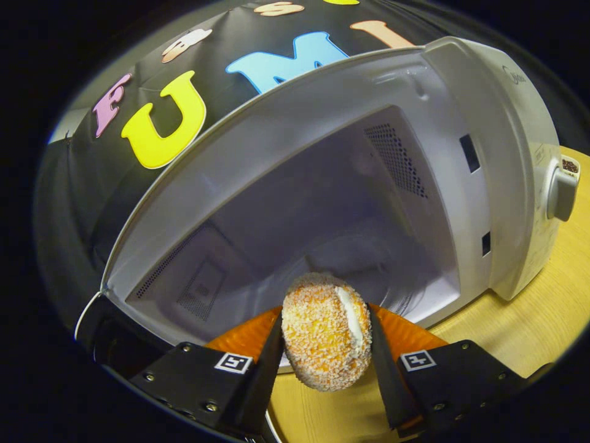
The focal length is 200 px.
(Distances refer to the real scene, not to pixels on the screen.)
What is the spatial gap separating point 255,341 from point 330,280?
0.065 m

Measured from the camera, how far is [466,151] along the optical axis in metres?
0.063

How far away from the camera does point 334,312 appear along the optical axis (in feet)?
0.325

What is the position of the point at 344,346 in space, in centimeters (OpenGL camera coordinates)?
(2.3, -7.6, -8.2)

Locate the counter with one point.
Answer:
[550,320]

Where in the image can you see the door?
[109,332]

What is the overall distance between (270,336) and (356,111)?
12.9cm

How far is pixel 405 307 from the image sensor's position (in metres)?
0.141

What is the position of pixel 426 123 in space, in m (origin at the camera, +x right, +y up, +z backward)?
(0.055, 0.050, -0.061)

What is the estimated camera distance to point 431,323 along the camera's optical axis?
5.09 inches

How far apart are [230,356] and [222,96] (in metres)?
0.565

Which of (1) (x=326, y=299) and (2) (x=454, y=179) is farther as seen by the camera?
(1) (x=326, y=299)

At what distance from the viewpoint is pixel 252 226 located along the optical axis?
32.1cm

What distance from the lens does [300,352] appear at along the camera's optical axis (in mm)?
86

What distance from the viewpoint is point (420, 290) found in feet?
0.469

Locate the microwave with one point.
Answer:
(501, 154)

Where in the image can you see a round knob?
(562,194)

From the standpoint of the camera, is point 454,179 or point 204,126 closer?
point 454,179

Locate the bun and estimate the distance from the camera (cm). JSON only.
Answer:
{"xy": [326, 331], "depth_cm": 9.0}

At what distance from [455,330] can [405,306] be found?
72mm

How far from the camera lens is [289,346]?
9.2 cm

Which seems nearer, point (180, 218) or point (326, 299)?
point (180, 218)
